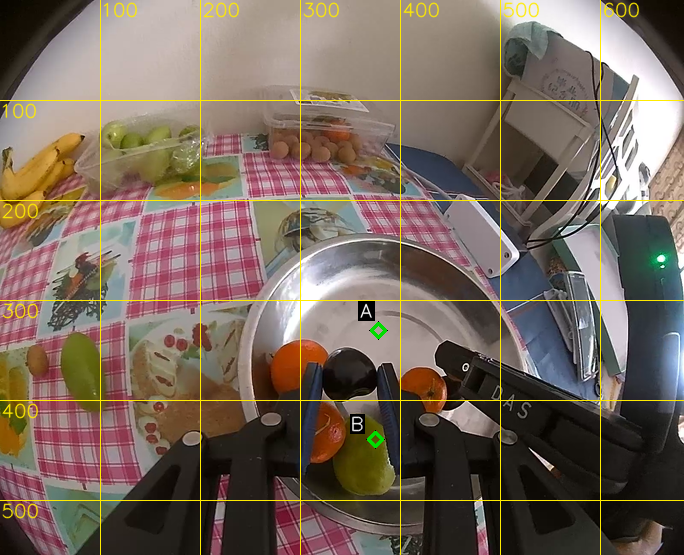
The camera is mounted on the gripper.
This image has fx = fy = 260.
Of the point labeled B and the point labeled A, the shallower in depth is the point labeled B.
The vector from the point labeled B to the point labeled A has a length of 9 centimeters.
